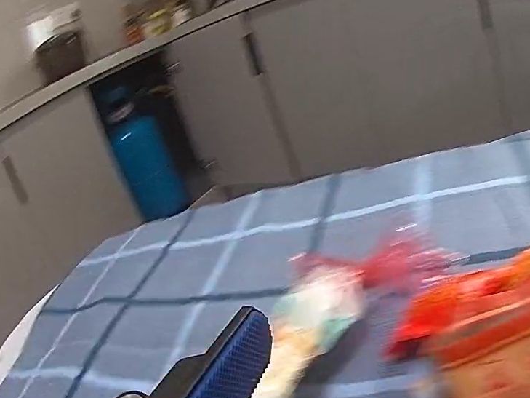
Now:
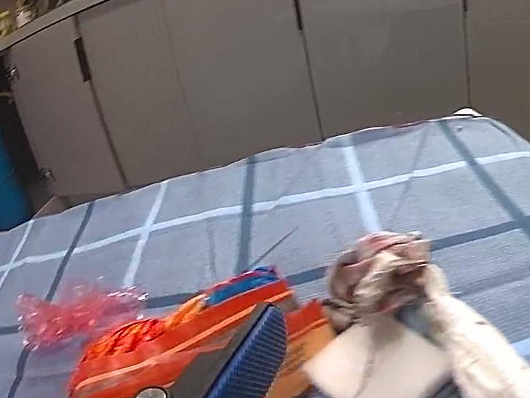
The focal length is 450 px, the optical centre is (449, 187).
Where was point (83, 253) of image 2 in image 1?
[342, 220]
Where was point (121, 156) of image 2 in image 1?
[294, 148]
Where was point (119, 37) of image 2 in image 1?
[293, 33]
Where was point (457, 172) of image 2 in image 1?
out of view
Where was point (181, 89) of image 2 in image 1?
[362, 85]
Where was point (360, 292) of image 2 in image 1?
out of view
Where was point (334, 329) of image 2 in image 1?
out of view
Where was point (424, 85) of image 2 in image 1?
out of view
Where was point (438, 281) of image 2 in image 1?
out of view
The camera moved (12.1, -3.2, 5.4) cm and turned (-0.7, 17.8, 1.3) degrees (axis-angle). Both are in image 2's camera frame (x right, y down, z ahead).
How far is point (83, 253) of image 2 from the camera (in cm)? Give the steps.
Match in image 1: (342, 220)
Lens distortion: too large to triangulate
Depth ≈ 32.0 cm
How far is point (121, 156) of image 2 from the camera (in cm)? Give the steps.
Match in image 1: (294, 148)
Lens distortion: too large to triangulate
Depth ≈ 125.1 cm
